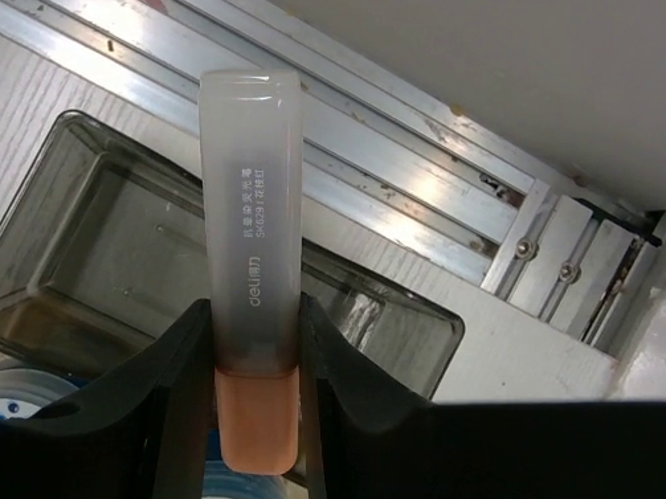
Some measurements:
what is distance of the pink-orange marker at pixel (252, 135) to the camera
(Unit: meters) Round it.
0.11 m
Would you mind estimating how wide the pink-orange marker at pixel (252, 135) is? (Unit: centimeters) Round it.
2 cm
